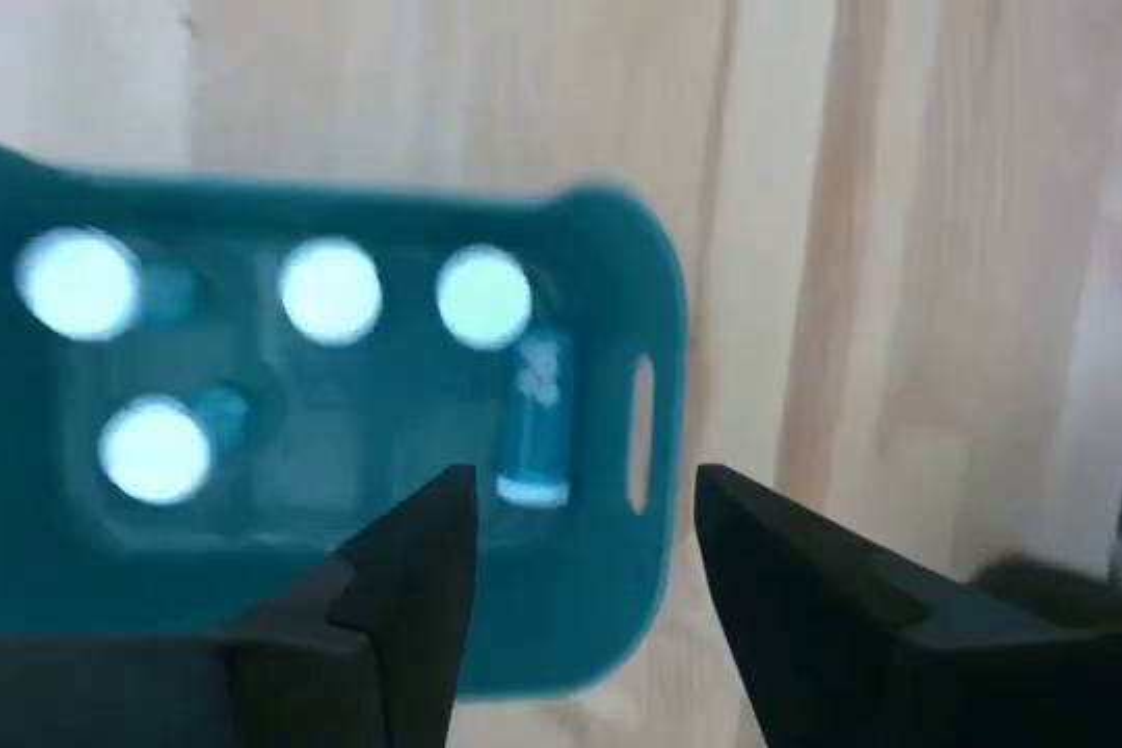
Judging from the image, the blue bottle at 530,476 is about 63 mm long.
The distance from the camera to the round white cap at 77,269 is 170 mm.
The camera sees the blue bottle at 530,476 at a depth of 237 mm.
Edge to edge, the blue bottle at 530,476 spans 23 mm.
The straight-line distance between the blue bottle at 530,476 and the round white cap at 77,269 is 147 mm.
